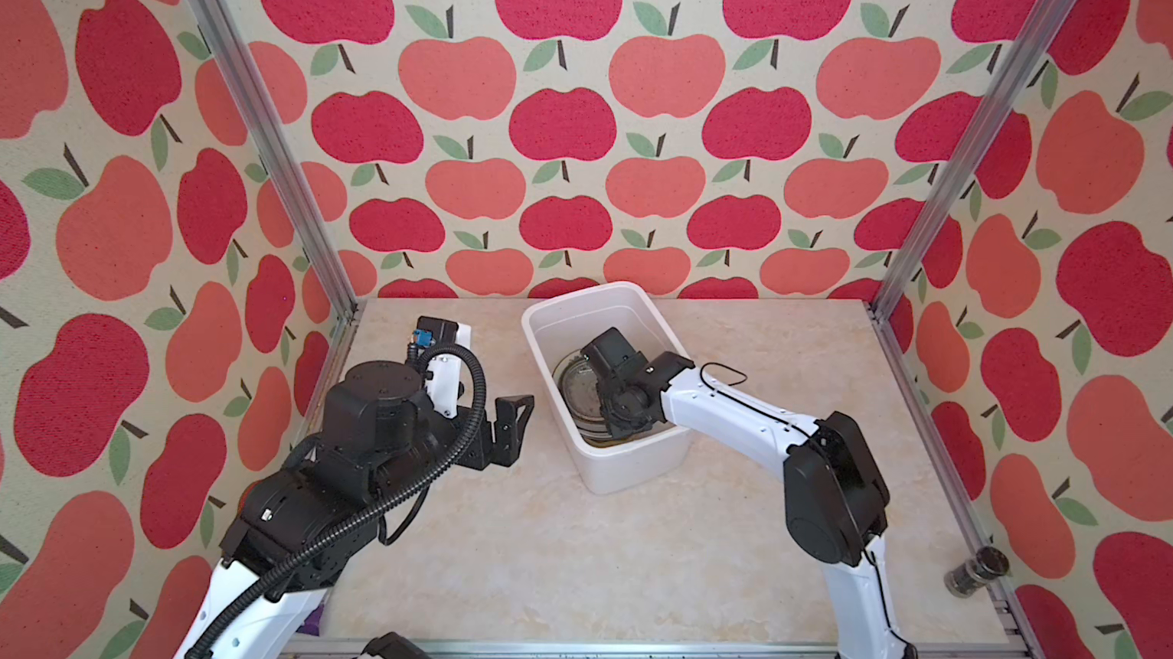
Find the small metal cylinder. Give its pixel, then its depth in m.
(964, 579), 0.827 m
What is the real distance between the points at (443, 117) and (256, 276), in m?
0.414
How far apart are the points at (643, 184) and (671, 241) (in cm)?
15.2
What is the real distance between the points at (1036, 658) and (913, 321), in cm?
62.2
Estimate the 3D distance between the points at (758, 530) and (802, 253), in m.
0.589
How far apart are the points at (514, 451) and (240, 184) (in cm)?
71.8
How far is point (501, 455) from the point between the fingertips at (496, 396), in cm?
9.9
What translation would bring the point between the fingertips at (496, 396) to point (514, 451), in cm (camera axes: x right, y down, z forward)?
3.1, 4.9, -8.5
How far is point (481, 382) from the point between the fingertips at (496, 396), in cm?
19.7
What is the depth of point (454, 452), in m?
0.406
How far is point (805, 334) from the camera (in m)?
1.191
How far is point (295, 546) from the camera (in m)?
0.389
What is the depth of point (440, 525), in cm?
92.0
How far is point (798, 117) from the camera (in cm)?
95.8
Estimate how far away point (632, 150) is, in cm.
101.0
